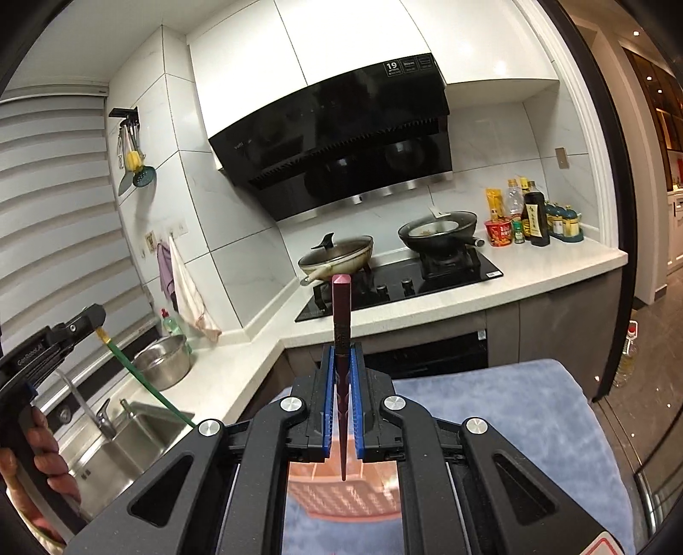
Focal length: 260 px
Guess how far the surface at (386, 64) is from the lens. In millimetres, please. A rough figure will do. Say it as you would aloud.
Six hundred thirty-five millimetres.
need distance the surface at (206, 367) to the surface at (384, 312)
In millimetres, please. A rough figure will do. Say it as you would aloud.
Six hundred fifty millimetres.
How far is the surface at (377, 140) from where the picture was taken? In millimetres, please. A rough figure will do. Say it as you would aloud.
Nine hundred twenty-four millimetres.
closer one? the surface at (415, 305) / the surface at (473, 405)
The surface at (473, 405).
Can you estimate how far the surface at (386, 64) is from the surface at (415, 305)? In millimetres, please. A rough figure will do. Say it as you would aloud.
Eight hundred thirteen millimetres.
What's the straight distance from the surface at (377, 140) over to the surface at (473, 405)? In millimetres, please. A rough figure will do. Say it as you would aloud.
Nine hundred fifty-three millimetres.
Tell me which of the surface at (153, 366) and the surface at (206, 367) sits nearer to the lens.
The surface at (153, 366).
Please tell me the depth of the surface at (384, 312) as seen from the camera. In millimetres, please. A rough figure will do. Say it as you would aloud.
Eight hundred twenty-eight millimetres.
